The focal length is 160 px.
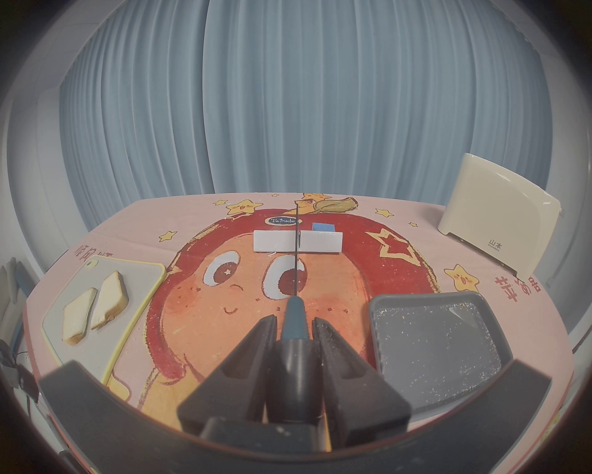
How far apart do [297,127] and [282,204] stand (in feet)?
1.999

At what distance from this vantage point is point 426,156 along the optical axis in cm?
69.6

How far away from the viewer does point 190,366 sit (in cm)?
9.2

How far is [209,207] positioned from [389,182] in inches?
35.61

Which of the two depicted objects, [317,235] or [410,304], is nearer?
[410,304]

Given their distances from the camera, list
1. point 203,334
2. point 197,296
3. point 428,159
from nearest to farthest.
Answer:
point 203,334
point 197,296
point 428,159

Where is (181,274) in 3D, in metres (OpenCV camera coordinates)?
(-0.147, 0.047, 0.175)

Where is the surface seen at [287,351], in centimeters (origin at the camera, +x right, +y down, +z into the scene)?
(-0.4, 5.3, 6.4)

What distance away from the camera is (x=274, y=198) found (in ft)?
1.249

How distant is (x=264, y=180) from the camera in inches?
36.17

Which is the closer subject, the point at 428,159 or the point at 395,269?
the point at 395,269

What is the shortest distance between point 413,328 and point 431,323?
0.077 feet

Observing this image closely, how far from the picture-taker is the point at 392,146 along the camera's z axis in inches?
27.21

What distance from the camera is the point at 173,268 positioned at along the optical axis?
0.596 feet

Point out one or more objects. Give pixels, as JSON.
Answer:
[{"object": "dark grey square tray", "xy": [431, 352]}]

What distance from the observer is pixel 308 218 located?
0.969ft

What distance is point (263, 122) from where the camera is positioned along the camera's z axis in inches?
29.16

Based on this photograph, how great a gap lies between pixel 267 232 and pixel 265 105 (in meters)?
0.853
